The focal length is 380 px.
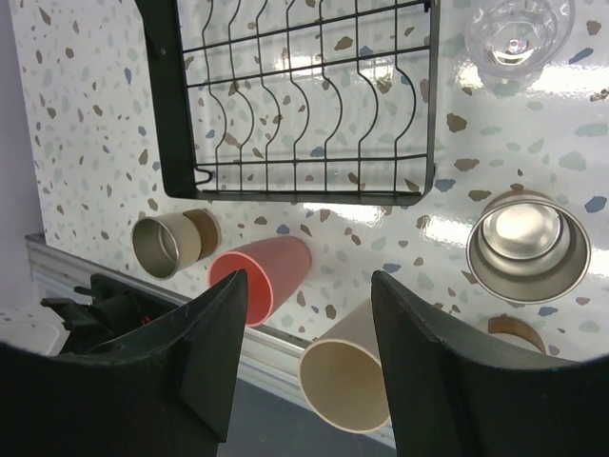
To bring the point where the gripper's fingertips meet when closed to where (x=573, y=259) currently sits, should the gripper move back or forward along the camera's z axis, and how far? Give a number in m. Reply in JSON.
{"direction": "forward", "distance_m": 0.124}

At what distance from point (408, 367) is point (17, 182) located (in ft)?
2.660

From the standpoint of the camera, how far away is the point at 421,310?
9.9 centimetres

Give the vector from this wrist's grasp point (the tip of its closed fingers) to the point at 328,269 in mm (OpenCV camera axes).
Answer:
(21, 23, 285)

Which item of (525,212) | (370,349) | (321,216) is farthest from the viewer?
(321,216)

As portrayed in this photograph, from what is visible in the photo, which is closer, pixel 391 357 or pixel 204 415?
pixel 204 415

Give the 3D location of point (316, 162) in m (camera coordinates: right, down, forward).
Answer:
(0.005, -0.078, 0.408)

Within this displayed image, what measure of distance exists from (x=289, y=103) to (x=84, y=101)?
0.350m

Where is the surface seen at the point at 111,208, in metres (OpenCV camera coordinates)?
(-0.313, -0.040, 0.580)

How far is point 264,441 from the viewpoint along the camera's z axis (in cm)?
54.6

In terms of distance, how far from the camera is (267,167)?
17.06 inches

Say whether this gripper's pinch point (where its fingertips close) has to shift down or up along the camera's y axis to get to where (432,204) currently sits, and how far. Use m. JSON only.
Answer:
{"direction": "up", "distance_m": 0.047}

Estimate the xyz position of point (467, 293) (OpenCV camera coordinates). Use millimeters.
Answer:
(155, 59, 370)

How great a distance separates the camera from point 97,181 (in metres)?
0.579

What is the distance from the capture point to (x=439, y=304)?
38.7 cm

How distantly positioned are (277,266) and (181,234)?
5.45 inches

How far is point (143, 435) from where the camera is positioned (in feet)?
0.206

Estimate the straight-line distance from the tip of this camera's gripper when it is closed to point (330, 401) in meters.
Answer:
0.227

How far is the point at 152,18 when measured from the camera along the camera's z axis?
1.251 ft

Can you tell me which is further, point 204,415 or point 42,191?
point 42,191

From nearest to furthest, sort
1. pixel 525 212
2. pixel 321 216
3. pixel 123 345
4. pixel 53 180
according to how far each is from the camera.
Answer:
pixel 123 345 → pixel 525 212 → pixel 321 216 → pixel 53 180

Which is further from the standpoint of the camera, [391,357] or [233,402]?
[233,402]

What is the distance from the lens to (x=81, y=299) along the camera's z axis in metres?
0.676

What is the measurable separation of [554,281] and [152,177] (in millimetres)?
488

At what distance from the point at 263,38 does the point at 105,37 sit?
0.834 feet

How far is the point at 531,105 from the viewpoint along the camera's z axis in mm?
309

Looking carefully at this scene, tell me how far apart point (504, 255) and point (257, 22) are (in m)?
0.345
